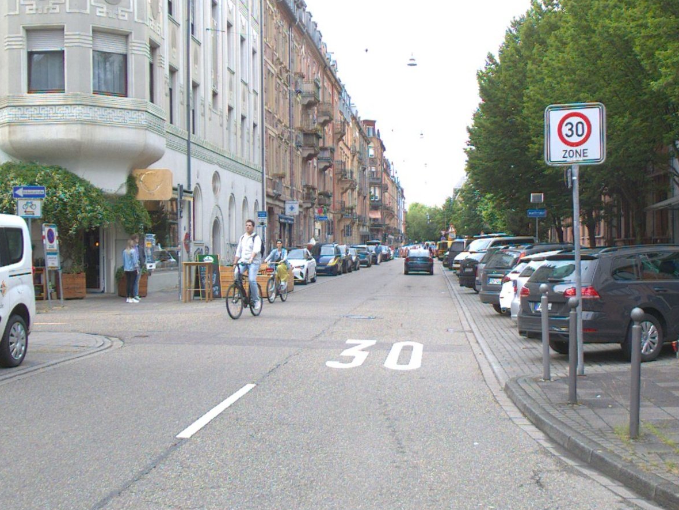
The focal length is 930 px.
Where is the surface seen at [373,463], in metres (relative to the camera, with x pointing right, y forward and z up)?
(0.25, 6.83, -1.45)

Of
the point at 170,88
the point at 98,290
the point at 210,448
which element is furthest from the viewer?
the point at 170,88

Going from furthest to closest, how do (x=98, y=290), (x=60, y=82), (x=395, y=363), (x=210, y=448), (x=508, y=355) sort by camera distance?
(x=98, y=290) → (x=60, y=82) → (x=508, y=355) → (x=395, y=363) → (x=210, y=448)

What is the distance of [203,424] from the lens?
8176 mm

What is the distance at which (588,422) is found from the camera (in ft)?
25.2

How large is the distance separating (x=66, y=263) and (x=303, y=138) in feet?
128

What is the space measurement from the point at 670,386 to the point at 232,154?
34.4m

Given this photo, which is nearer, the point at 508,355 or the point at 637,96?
the point at 508,355

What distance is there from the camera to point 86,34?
1009 inches

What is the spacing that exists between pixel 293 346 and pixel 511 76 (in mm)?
30587

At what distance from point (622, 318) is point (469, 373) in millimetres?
2210

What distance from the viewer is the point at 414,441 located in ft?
24.6

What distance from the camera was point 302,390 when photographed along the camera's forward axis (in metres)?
10.2

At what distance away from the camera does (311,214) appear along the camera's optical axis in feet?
228

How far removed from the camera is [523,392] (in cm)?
945

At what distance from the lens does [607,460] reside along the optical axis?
6.62 metres

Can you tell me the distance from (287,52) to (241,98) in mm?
15166

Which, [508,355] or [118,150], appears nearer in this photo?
[508,355]

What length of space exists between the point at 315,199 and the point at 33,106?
136ft

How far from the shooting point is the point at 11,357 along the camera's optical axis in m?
11.6

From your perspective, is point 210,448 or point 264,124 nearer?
point 210,448

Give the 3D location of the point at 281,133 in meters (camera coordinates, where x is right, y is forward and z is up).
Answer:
(-3.46, 55.59, 6.92)

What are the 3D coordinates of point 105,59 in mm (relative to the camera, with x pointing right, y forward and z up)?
(-6703, 26635, 5344)
